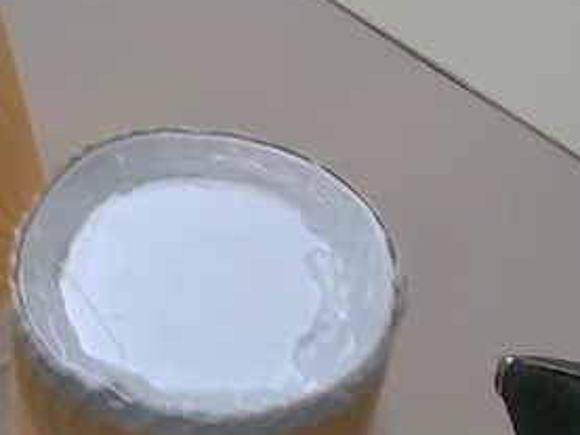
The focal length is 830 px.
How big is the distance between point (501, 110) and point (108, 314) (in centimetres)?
22.0

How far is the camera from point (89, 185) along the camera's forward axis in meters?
0.120

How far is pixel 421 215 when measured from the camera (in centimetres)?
24.9

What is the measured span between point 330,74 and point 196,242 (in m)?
0.191

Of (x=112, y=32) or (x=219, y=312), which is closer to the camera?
(x=219, y=312)

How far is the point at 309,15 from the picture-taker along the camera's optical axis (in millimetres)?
323

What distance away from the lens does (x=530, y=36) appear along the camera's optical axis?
33.1 cm

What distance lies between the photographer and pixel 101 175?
122 mm

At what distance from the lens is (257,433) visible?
0.102m

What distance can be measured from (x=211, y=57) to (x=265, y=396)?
0.211 meters

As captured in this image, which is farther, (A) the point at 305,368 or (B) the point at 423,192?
(B) the point at 423,192

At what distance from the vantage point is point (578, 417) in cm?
9.0

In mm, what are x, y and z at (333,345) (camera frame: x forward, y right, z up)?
(103, 5, -16)

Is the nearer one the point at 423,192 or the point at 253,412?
the point at 253,412

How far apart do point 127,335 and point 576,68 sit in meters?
0.259

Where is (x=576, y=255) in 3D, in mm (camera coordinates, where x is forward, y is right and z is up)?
(246, 81, -11)

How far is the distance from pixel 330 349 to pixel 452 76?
0.219 m

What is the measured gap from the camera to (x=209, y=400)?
0.323 feet

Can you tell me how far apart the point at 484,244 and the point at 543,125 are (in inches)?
2.61

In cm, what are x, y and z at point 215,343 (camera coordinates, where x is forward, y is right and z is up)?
(10.1, -0.9, -1.5)

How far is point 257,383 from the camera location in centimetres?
9.9
